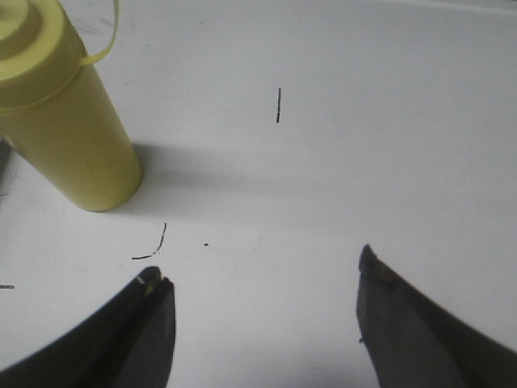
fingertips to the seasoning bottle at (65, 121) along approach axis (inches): 4.3
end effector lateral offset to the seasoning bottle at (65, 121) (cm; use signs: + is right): -10.3
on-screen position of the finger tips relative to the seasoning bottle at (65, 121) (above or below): below
